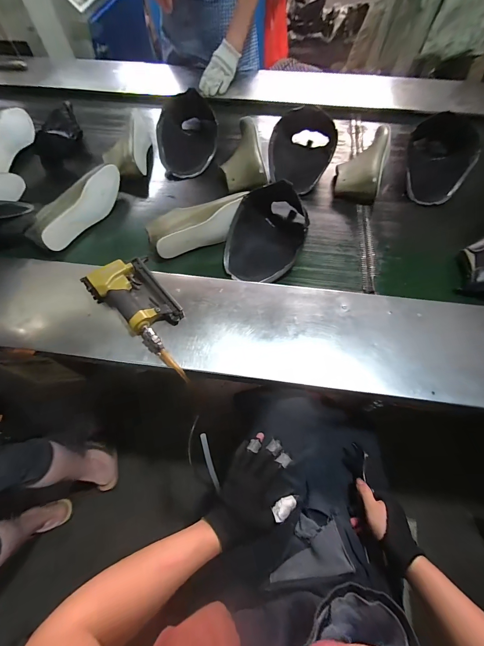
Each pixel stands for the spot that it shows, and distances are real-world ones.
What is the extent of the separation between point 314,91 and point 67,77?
1.160 m

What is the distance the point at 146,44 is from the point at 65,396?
205.4 cm

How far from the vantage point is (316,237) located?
2.434ft

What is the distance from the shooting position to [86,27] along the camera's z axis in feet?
3.859

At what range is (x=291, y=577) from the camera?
1.452 feet

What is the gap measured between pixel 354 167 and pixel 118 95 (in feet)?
3.062

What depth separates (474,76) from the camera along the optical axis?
118.0 centimetres

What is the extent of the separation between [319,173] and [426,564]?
0.839 meters

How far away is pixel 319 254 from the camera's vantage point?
70.2cm

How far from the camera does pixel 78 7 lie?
113.6 centimetres

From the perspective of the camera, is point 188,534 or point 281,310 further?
point 281,310

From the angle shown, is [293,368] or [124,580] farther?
[293,368]

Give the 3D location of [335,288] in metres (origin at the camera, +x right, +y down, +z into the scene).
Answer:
(0.219, -0.082, 0.669)

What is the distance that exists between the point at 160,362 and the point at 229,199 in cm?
41.9

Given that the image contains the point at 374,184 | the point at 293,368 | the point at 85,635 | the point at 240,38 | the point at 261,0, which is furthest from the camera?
the point at 261,0

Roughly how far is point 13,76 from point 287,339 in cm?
159.9

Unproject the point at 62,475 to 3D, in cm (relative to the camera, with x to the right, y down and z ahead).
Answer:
(-55.2, 46.9, 87.8)

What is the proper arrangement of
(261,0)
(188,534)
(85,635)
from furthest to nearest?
(261,0)
(188,534)
(85,635)

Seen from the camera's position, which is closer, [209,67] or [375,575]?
[375,575]

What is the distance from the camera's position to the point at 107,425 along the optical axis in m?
1.157

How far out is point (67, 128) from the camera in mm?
848

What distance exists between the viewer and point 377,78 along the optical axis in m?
1.354

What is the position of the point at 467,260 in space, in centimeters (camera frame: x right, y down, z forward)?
(52.2, -14.4, 66.2)
